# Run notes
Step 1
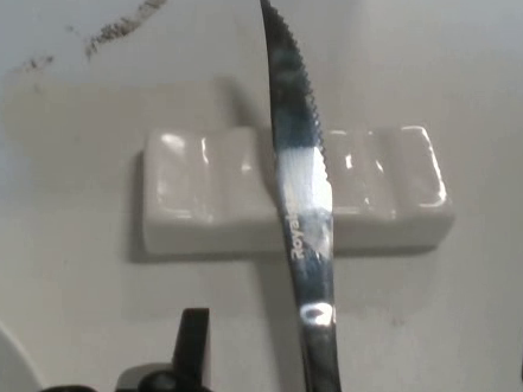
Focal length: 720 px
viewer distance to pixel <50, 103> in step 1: 263 millimetres.
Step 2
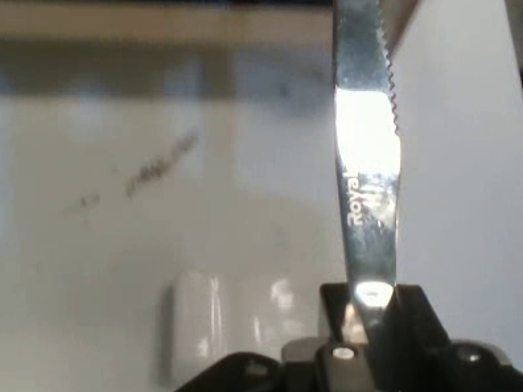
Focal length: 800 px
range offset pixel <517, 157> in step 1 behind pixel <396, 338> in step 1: 41 millimetres.
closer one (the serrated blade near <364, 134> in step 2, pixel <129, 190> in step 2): The serrated blade near <364, 134> in step 2.
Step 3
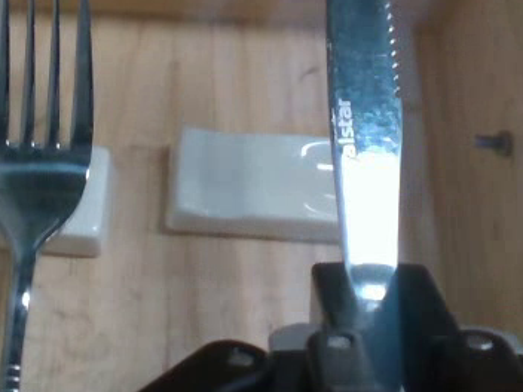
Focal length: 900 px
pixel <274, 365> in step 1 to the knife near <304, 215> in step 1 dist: 49 millimetres.
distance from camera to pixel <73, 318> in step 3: 277 millimetres.
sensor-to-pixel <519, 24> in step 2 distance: 1179 millimetres.
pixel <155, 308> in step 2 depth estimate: 344 millimetres.
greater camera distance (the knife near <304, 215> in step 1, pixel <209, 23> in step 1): Pixel <209, 23> in step 1.
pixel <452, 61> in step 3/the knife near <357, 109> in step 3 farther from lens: Pixel <452, 61> in step 3.
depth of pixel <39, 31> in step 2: 360 millimetres.
